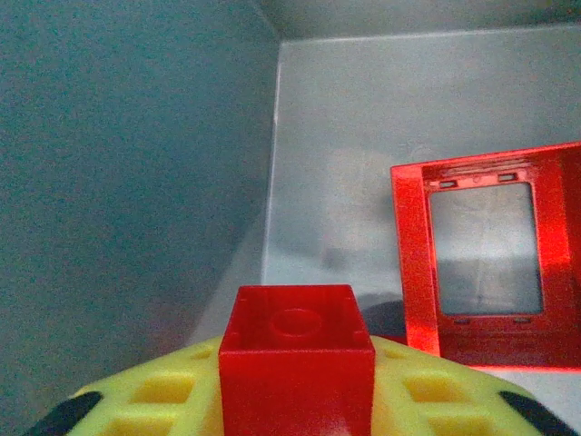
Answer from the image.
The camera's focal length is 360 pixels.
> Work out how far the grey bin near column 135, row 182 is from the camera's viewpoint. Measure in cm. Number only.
8.2
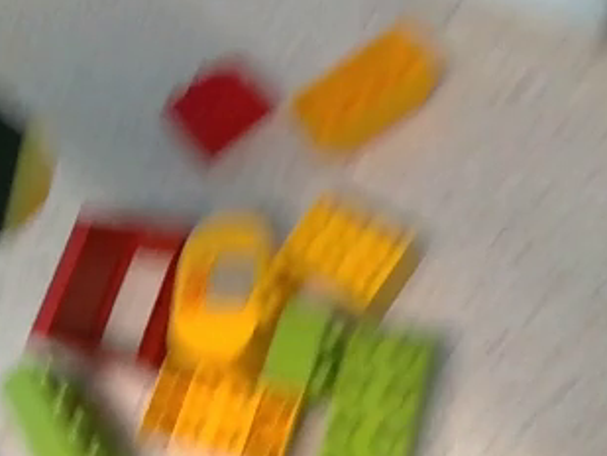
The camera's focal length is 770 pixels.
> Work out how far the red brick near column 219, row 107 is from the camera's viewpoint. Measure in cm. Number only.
37.1
